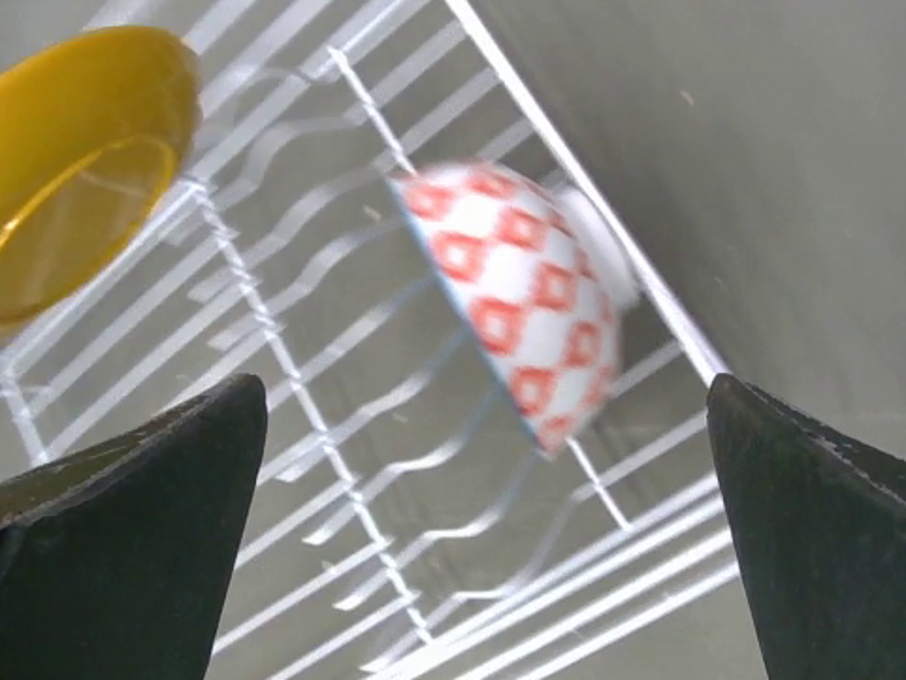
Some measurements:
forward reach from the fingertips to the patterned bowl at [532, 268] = 0.069m.
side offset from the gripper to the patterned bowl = 0.012m to the right.
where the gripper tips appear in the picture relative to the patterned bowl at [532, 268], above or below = Below.
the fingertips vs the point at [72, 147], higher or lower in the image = Lower.
